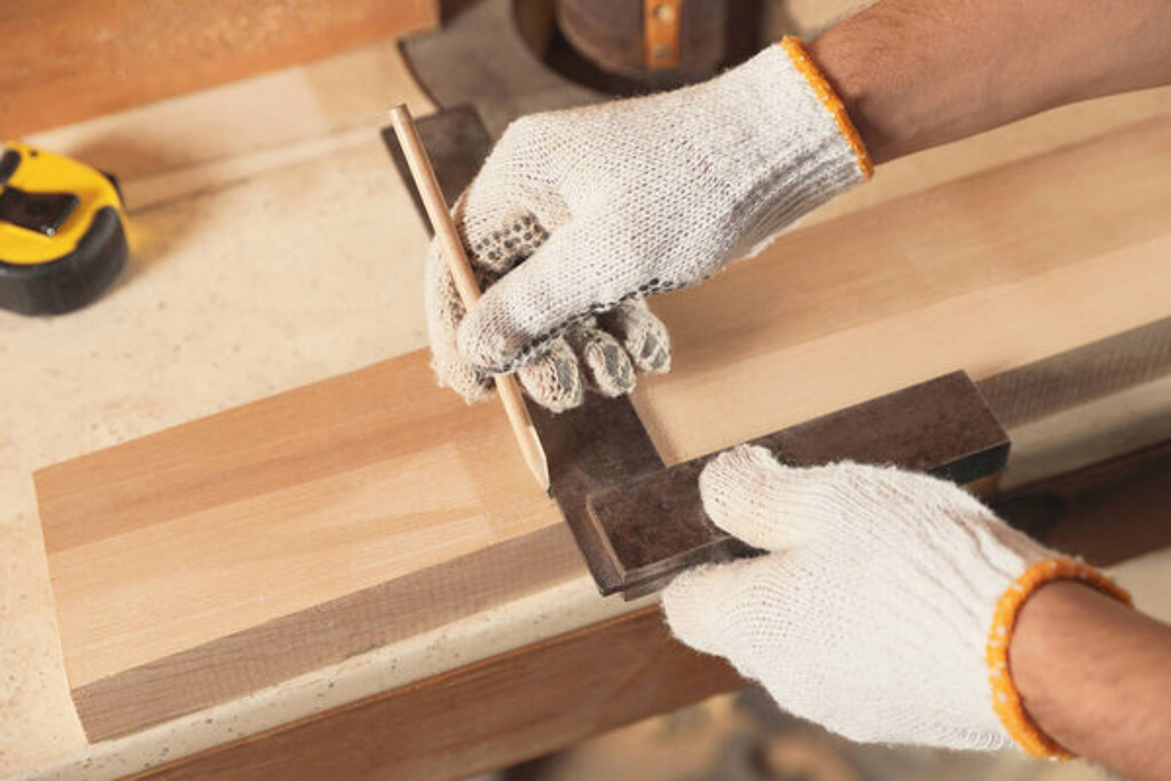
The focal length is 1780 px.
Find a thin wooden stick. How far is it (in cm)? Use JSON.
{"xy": [465, 282], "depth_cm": 70.0}
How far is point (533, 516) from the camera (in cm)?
72.5
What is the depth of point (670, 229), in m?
0.692
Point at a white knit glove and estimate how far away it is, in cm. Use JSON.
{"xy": [631, 219], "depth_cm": 68.5}
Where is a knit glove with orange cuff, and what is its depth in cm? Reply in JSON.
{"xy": [871, 600], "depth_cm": 64.0}
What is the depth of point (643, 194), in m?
0.687
